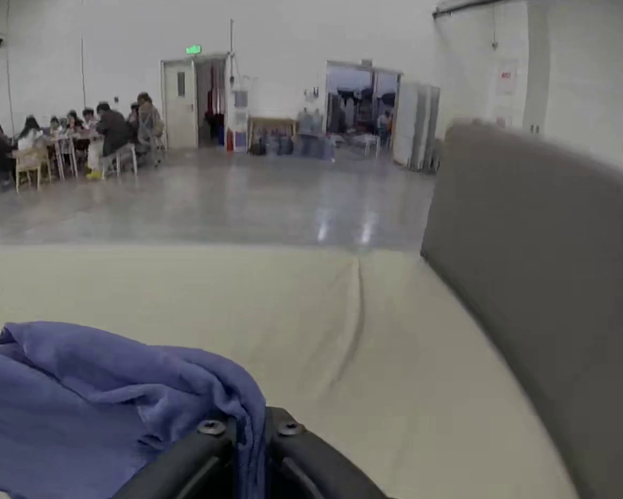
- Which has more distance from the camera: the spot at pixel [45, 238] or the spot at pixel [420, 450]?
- the spot at pixel [45, 238]
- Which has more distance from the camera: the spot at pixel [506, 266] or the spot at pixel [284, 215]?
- the spot at pixel [284, 215]
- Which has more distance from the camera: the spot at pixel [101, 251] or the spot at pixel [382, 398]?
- the spot at pixel [101, 251]
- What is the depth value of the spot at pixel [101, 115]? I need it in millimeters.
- approx. 3340 millimetres
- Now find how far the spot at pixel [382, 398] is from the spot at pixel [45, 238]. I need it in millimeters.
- approx. 2842 millimetres
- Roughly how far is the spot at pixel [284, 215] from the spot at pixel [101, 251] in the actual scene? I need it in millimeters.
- approx. 2080 millimetres
